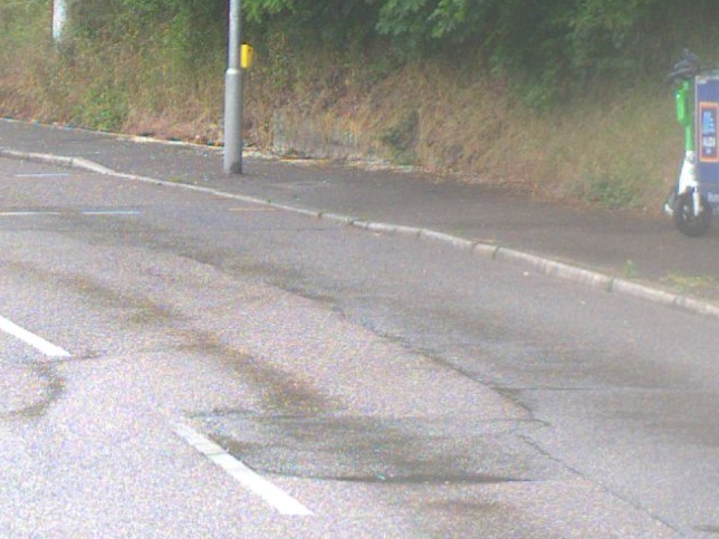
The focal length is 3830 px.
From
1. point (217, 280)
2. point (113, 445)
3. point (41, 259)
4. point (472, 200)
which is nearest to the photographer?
point (113, 445)

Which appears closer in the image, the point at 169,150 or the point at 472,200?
the point at 472,200

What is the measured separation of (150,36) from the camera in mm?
41753

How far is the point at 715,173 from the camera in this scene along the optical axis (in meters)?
28.9

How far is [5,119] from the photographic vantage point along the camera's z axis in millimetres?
39839

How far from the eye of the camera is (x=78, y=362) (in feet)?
60.9

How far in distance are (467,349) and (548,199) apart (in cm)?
1128

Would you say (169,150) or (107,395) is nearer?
(107,395)

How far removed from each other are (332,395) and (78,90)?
24.7 meters

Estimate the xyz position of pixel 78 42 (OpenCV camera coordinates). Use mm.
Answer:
(-3054, -2456, 41535)

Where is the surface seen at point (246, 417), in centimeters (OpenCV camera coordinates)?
(-48, 63, 1629)

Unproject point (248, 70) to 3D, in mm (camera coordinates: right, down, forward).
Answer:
(-1115, -1981, 38462)

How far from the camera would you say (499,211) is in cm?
2922

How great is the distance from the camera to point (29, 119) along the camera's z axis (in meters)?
39.9

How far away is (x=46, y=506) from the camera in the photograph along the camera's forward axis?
42.9ft

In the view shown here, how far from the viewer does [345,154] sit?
117 ft

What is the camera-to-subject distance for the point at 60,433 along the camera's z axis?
15395mm

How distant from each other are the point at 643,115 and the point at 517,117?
8.79ft

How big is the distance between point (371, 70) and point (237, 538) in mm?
24309

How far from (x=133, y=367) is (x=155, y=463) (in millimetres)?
3495

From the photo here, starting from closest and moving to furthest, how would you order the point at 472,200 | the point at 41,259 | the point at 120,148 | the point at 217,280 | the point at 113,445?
1. the point at 113,445
2. the point at 217,280
3. the point at 41,259
4. the point at 472,200
5. the point at 120,148

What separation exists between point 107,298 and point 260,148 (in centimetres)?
1165

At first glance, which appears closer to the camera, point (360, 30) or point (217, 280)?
point (217, 280)
